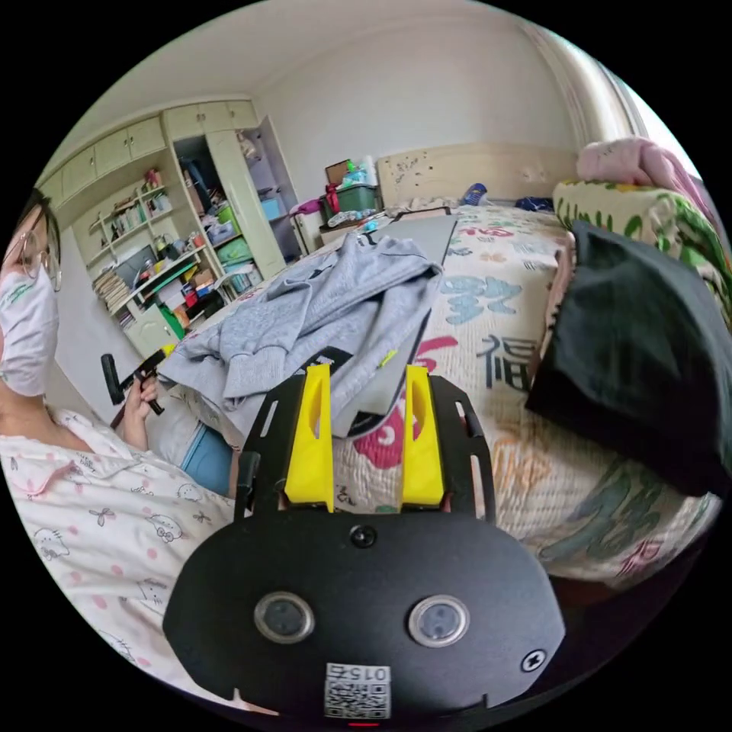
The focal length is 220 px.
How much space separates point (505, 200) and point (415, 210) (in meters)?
1.137

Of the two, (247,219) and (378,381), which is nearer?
(378,381)

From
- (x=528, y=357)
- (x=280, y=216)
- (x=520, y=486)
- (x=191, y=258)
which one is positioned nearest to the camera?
(x=520, y=486)

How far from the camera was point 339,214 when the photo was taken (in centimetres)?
239.3

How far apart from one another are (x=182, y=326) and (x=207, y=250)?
113.3cm

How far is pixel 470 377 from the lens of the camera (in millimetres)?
258

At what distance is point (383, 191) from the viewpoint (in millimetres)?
2350

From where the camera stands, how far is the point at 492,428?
0.691ft

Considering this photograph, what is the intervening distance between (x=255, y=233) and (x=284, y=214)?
796 millimetres

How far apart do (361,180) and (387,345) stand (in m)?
3.117

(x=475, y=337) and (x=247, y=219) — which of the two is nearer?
(x=475, y=337)

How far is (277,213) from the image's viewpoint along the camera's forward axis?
298.7 centimetres

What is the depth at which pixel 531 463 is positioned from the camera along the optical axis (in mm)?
175

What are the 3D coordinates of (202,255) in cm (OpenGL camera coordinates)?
(-227.9, 160.9, -223.3)

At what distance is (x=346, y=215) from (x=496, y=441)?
301.8 cm

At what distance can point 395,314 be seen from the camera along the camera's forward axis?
0.368 m

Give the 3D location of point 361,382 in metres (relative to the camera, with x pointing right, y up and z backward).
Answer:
(-0.007, -0.014, -0.274)

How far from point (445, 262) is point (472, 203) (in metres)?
2.389

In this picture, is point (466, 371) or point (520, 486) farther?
point (466, 371)

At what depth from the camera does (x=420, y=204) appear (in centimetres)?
199.0

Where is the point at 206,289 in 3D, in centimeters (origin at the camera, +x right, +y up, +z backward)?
(-218.2, 112.0, -234.7)

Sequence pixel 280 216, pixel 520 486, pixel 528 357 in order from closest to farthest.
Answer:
pixel 520 486, pixel 528 357, pixel 280 216

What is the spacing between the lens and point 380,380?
280 millimetres
